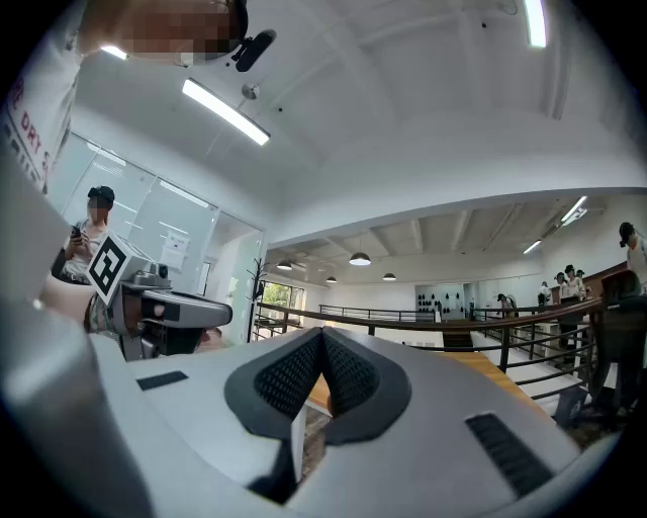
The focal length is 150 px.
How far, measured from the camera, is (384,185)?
179.8 centimetres

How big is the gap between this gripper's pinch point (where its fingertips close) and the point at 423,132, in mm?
2774

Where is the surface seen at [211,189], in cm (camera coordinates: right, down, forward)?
(-185.3, -107.5, 207.7)

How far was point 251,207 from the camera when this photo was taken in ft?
8.76

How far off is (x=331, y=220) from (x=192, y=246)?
2062 millimetres

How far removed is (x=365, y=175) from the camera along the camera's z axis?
2053 mm

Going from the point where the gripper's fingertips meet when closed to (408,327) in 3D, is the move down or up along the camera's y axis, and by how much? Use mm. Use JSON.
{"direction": "down", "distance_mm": 606}

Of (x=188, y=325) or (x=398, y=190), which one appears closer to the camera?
(x=188, y=325)

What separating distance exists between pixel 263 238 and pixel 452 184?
2999 mm

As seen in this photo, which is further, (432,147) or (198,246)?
(198,246)

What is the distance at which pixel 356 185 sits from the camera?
6.874ft

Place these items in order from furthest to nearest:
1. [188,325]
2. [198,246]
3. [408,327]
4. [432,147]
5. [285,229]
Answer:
[285,229]
[198,246]
[432,147]
[408,327]
[188,325]

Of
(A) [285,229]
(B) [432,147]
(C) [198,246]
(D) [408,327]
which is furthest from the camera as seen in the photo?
(A) [285,229]

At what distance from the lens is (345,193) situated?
217.7 cm

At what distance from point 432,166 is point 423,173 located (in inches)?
6.13

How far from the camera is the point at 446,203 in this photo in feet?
4.16

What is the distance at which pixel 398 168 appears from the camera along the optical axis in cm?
174.0

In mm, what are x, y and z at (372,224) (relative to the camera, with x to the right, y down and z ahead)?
(610, -390, 1864)

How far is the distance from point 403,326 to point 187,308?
1.54m

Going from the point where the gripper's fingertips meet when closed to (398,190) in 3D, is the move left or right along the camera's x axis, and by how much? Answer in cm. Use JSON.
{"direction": "right", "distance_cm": 89.9}

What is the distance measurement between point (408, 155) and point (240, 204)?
2808 millimetres

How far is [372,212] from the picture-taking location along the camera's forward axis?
1775mm

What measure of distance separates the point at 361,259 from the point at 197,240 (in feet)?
10.44

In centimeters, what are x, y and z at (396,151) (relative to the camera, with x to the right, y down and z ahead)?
(104.1, -148.9, 183.2)

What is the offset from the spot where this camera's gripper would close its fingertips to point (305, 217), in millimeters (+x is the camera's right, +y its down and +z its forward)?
(-307, -697, 2434)

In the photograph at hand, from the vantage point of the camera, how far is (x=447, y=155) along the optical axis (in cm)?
136.6

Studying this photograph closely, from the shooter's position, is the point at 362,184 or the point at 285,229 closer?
the point at 362,184
